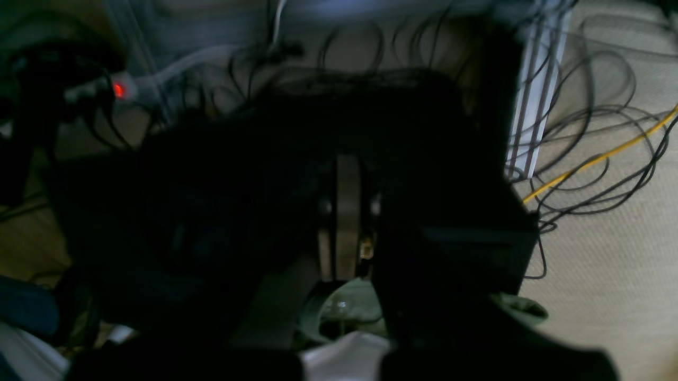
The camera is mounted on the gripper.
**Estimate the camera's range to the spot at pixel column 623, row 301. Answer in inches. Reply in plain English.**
The estimated depth of the spot at pixel column 623, row 301 from the camera is 16.2 inches.

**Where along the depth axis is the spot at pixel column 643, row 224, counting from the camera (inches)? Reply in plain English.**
Relative to the camera, the spot at pixel column 643, row 224 sits at a depth of 13.8 inches.

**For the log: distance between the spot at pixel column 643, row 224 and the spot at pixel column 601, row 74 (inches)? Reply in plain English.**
distance from the spot at pixel column 643, row 224 to the spot at pixel column 601, row 74 is roughly 8.0 inches

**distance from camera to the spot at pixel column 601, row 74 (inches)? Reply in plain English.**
The depth of the spot at pixel column 601, row 74 is 11.3 inches.

